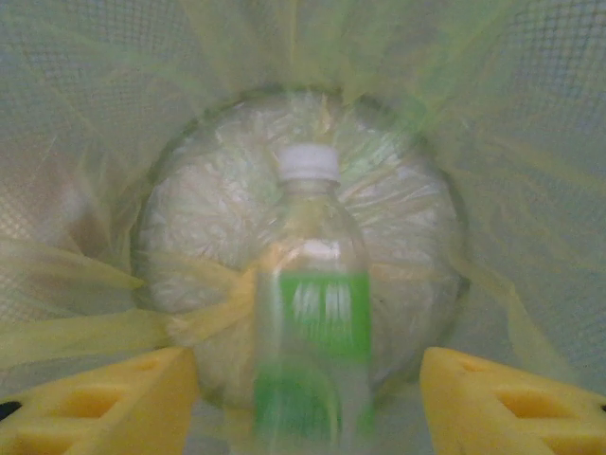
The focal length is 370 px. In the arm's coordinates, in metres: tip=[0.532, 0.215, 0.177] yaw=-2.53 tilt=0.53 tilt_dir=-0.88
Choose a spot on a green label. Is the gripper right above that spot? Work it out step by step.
Green label: at (317, 322)
Where the gripper would land: (313, 331)
Offset right in the picture ≈ 0.001 m
Offset up in the picture ≈ 0.003 m
Picture right, in the arm's axes = (cos(yaw), sin(yaw)) = (cos(-2.53), sin(-2.53)) = (-0.819, -0.574)
Picture up, in the arm's axes = (-sin(yaw), cos(yaw)) = (0.574, -0.819)
Move = offset right × picture right + offset up × picture up = 0.001 × (-0.819, -0.574) + 0.003 × (0.574, -0.819) = (0.001, -0.003) m
New position = tip + move = (0.532, 0.215) + (0.001, -0.003) = (0.533, 0.212) m
Distance to move = √(0.001² + (-0.003)²) = 0.003 m
Lined up (within 0.02 m)? 0.003 < 0.02, so yes
